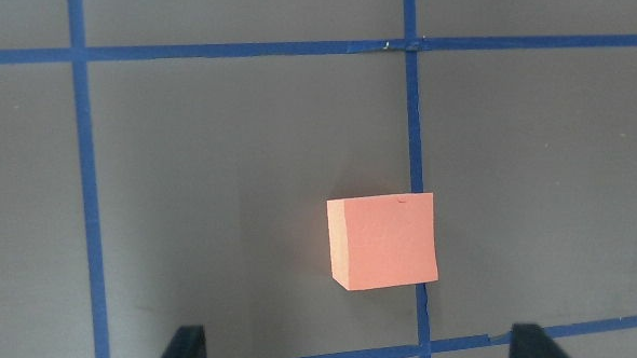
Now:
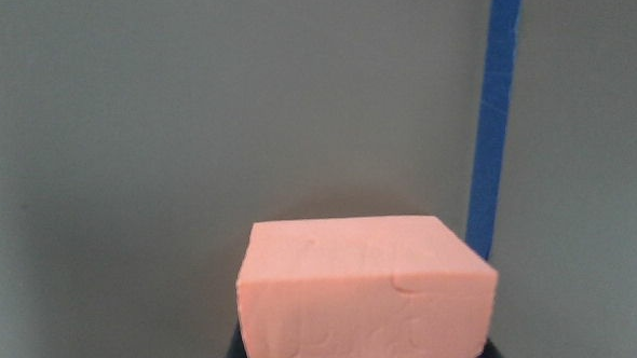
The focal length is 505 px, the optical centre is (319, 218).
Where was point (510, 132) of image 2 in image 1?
[422, 151]
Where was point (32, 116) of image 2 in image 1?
[221, 163]
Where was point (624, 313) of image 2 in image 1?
[489, 228]
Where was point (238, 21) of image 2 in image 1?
[305, 116]
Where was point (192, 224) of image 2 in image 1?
[291, 204]
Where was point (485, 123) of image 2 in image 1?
[412, 148]
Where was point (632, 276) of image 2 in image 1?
[488, 210]
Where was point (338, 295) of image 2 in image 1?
[368, 204]
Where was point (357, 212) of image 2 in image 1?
[363, 192]
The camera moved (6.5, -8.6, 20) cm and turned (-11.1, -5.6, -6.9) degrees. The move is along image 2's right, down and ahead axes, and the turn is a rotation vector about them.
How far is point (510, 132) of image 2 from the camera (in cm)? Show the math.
In image 1: (422, 151)
Lens distortion: small
With the camera's turn undone = (422, 151) rotated by (11.1, 5.6, 6.9) degrees = (495, 62)
Shift in y = 62 − 132 = -70 px
Pixels from centre = 62 − 218 = -156 px
Depth = (focal length × move down − pixels from centre × move ahead) ÷ shift = (505 × (-8.6) − (-156) × 20) ÷ (-70) = (-4343 − (-3120)) ÷ (-70) = -1223 ÷ (-70) = 17.5 cm
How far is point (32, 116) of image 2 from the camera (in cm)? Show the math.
In image 1: (221, 163)
Lens distortion: small
With the camera's turn undone = (221, 163) rotated by (11.1, 5.6, 6.9) degrees = (282, 53)
Shift in x = 282 − 32 = 250 px
Pixels from centre = 282 − 319 = -37 px
Depth = (focal length × move right − pixels from centre × move ahead) ÷ shift = (505 × 6.5 − (-37) × 20) ÷ 250 = (3282.5 − (-740)) ÷ 250 = 4022.5 ÷ 250 = 16.1 cm
